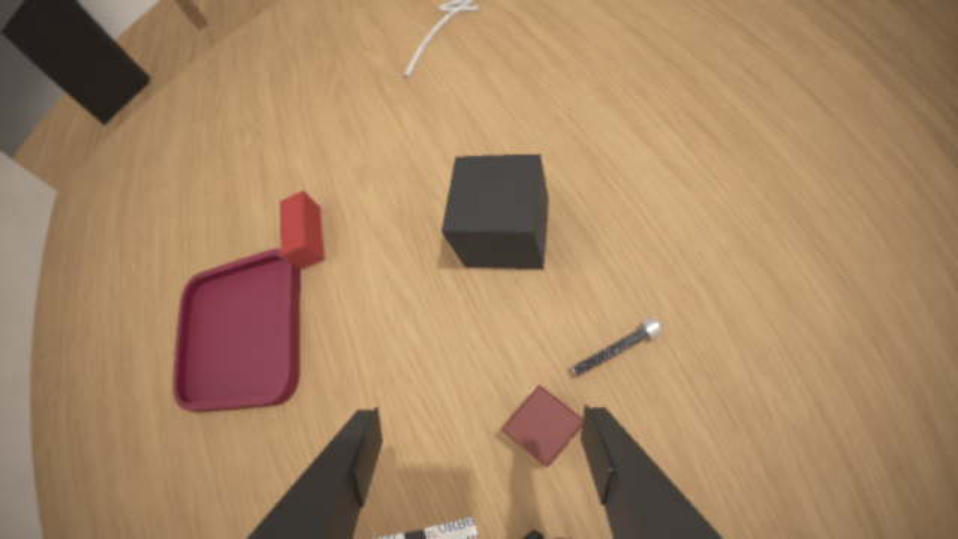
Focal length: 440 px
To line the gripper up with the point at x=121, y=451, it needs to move 0.347 m to the left.
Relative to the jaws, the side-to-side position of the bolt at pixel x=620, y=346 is 0.080 m to the right.
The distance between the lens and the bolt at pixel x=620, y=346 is 0.240 m.
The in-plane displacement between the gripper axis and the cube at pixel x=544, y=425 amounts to 0.032 m to the right and 0.055 m down.
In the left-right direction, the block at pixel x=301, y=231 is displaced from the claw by 0.130 m to the left.
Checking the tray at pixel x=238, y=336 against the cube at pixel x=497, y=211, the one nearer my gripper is the cube.
